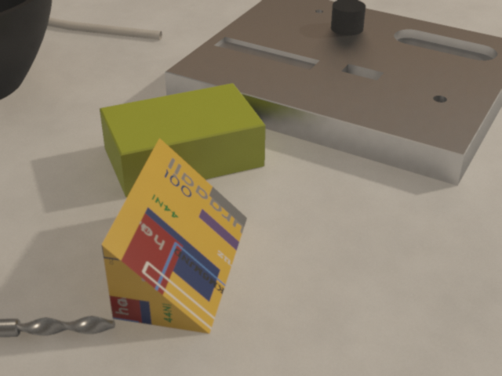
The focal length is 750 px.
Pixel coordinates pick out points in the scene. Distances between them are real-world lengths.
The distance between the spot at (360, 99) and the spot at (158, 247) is 16.8cm.
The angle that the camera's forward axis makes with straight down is 53°.
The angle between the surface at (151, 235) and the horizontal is 45°.
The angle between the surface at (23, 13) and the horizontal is 84°.
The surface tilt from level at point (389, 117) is 0°.
